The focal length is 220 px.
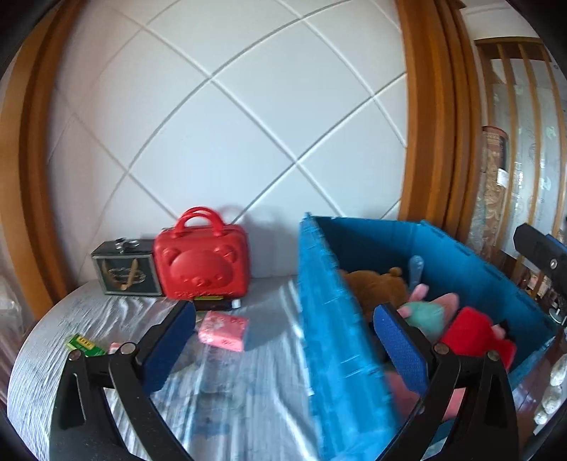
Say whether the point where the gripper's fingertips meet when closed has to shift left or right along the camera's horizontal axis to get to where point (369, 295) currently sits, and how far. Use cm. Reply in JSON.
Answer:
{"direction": "right", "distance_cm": 15.1}

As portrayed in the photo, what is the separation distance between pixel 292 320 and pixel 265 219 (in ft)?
1.154

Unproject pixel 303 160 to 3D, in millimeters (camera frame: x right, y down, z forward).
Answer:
(72, -267, 706)

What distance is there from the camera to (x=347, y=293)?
0.257 metres

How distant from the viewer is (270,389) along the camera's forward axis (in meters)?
0.398

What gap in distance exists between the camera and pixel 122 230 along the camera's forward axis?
0.657m

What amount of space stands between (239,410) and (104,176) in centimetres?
83.5

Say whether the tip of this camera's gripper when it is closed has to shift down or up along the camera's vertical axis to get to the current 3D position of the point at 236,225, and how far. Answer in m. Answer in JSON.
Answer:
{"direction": "up", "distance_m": 0.082}

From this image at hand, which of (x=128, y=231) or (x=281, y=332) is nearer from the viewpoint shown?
(x=281, y=332)

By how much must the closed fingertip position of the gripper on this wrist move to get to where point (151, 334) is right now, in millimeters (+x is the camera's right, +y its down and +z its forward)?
(-55, 5, -58)

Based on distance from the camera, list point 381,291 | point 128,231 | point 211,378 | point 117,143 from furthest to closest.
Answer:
1. point 128,231
2. point 117,143
3. point 211,378
4. point 381,291

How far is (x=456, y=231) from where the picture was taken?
0.794 m

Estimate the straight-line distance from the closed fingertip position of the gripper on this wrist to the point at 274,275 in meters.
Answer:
0.724

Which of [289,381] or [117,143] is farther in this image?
[117,143]

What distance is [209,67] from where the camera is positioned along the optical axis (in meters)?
0.518

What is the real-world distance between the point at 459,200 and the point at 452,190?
6.6 centimetres

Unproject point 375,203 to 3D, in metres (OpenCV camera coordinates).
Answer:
(0.373, -0.147, 0.818)

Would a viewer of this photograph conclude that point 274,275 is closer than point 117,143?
No

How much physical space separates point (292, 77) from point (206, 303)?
781 millimetres

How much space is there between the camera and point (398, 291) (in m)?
0.393

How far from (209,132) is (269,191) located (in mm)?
284

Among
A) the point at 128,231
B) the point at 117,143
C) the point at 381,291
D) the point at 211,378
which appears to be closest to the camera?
the point at 381,291

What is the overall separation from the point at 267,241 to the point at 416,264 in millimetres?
515

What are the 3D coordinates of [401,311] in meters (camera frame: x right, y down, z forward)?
(0.166, 0.100, 0.260)

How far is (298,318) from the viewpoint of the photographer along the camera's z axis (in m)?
0.620

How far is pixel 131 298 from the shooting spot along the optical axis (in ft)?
2.055

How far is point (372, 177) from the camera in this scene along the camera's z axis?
77.5 cm
